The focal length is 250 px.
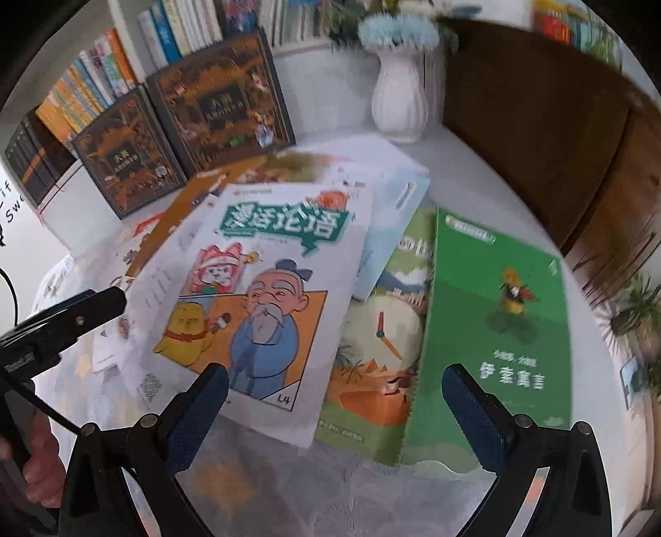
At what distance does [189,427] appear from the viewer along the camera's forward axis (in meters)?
0.068

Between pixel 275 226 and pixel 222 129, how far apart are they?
0.271 m

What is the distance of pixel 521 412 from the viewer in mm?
134

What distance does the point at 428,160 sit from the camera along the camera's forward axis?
311 mm

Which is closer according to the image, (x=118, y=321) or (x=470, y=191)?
(x=118, y=321)

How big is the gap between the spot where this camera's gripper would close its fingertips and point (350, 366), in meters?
0.044

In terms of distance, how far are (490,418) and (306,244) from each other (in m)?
0.171

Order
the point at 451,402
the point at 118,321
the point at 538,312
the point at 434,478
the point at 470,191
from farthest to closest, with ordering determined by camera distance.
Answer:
the point at 470,191, the point at 118,321, the point at 538,312, the point at 434,478, the point at 451,402

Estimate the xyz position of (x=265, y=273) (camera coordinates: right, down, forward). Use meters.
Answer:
(-0.052, -0.015, 0.191)

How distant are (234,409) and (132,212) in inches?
19.59

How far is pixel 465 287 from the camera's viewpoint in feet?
0.592

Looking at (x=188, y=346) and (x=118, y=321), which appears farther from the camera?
(x=118, y=321)

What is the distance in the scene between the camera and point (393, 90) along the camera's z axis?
0.885 ft

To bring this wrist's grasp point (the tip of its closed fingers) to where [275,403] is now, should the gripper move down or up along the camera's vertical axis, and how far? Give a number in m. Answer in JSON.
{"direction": "down", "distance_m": 0.035}

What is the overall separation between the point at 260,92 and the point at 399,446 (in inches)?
18.24

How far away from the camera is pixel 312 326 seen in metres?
0.169

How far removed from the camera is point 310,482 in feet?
0.461

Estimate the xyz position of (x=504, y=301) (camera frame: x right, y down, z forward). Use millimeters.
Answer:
(141, 7, 176)

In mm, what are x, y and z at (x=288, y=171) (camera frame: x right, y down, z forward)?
(-53, -145, 277)

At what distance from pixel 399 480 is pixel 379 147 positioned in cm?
38.3

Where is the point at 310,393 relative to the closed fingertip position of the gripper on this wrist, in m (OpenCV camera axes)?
(-0.015, 0.027, 0.020)

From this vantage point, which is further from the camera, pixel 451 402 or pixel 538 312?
pixel 538 312

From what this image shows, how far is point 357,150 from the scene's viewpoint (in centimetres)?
32.1

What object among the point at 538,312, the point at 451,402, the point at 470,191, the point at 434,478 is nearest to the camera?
the point at 451,402

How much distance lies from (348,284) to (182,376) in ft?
0.480

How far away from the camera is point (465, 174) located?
289mm

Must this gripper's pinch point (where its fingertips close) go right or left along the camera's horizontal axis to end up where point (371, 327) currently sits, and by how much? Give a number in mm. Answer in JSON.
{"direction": "right", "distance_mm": 26}
